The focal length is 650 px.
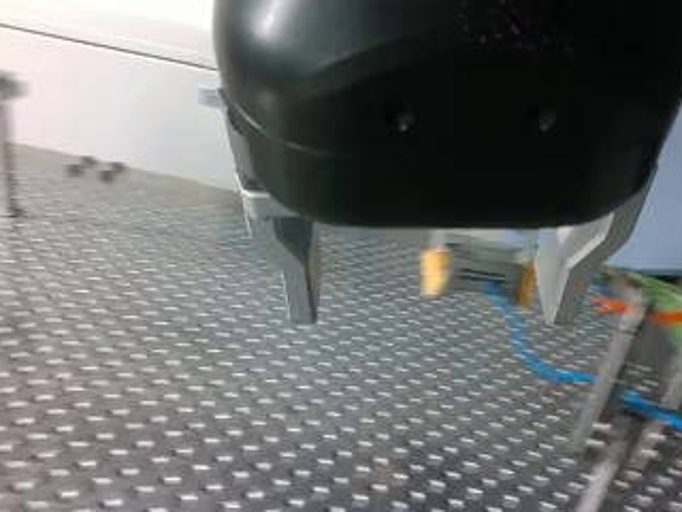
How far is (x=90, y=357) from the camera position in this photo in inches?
15.29

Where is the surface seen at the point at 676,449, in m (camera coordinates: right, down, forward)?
(0.213, 0.122, 0.396)

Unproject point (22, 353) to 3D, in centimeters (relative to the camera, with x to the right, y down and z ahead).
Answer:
(-18.1, 5.6, 38.3)

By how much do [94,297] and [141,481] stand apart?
174mm

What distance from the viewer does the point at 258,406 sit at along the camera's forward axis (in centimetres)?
37.2

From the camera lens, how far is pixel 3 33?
3.542ft

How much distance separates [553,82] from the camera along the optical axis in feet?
0.264

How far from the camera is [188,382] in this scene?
380mm

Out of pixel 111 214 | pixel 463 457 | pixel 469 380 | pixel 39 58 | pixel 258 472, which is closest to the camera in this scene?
pixel 258 472

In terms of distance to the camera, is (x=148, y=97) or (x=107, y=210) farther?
(x=148, y=97)

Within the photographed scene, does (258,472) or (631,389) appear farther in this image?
(631,389)

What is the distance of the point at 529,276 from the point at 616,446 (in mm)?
165

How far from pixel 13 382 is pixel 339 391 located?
0.178m

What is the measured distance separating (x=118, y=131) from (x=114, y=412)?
870 mm

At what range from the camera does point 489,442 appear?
373 millimetres

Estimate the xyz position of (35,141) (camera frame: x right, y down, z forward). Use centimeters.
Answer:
(-51.4, -19.2, 114.1)

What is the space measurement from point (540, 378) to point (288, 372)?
178 mm

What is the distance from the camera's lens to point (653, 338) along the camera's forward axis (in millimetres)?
533

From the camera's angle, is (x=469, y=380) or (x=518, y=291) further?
(x=469, y=380)

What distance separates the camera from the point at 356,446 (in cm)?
35.4

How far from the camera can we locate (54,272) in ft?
1.540

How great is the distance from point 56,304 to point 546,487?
1.063 ft

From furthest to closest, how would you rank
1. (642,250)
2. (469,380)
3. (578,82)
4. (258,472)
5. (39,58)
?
(39,58) > (642,250) > (469,380) > (258,472) > (578,82)
